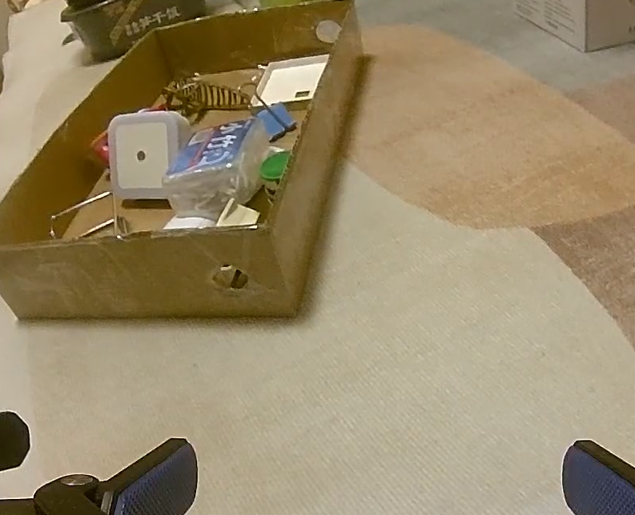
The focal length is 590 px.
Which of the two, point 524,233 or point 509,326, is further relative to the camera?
point 524,233

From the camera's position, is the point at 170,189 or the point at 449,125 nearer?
the point at 170,189

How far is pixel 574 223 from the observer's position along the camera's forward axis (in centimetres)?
33.6

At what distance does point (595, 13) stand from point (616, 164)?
0.196m

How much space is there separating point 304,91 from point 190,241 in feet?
0.852

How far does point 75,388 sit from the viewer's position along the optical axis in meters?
0.322

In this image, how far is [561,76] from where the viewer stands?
46.8 centimetres

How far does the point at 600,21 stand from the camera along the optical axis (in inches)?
18.82

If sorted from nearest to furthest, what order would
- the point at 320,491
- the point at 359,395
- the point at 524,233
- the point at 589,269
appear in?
the point at 320,491 < the point at 359,395 < the point at 589,269 < the point at 524,233

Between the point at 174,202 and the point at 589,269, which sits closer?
the point at 589,269

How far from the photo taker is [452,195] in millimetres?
376

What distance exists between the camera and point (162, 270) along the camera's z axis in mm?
319

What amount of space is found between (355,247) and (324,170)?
65 millimetres

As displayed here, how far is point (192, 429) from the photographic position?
0.285 m

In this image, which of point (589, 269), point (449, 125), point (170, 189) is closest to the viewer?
point (589, 269)

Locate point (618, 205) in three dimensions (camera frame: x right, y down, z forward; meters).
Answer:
(0.186, -0.035, 0.338)

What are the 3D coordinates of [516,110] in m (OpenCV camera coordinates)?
(0.152, -0.117, 0.438)

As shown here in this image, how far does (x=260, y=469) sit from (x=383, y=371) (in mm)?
77

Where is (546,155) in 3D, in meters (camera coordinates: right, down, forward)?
(0.156, -0.073, 0.388)

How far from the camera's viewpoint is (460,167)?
1.301ft

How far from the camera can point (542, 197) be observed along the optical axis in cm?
35.7

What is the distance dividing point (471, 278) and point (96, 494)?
0.862 feet

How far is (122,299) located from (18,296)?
8.4cm
